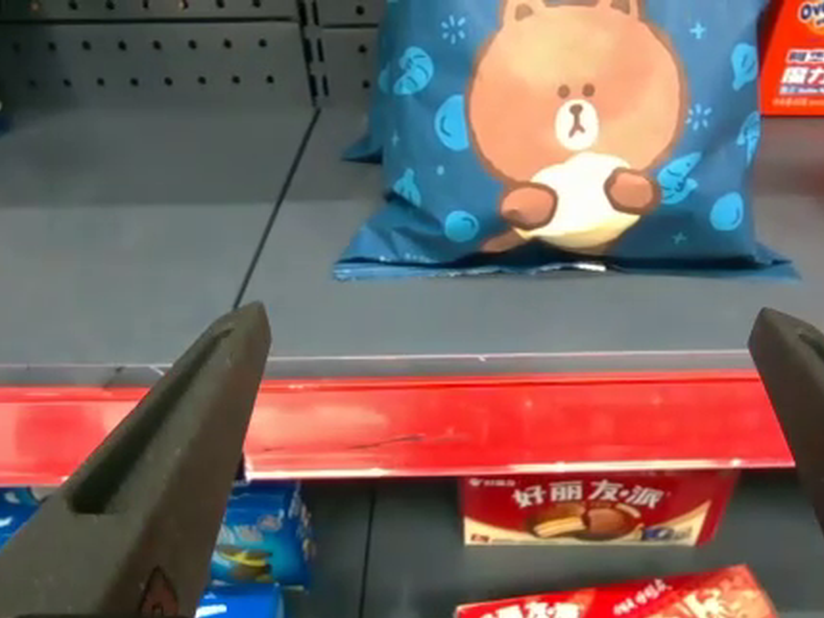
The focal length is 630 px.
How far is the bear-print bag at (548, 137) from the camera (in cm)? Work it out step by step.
Actual size ≈ 16.3 cm
Edges: (381, 139), (760, 135)
Apparent size = √((760 − 381)² + (139 − 135)²) = 379 px
Depth = focal length × actual size ÷ apparent size = 630 × 16.3 ÷ 379 = 27.1 cm
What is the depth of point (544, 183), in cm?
25.6
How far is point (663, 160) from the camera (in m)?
0.253
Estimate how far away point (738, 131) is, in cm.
26.0
